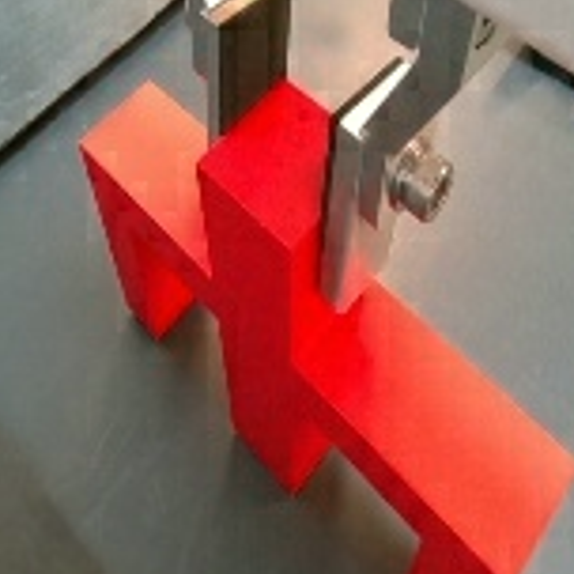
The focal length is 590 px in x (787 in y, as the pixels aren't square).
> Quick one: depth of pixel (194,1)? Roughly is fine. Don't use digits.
Thirteen centimetres
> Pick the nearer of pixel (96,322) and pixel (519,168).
Pixel (96,322)
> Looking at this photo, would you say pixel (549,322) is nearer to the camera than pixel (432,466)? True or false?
False
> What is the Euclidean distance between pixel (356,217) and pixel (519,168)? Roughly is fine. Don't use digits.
Nineteen centimetres
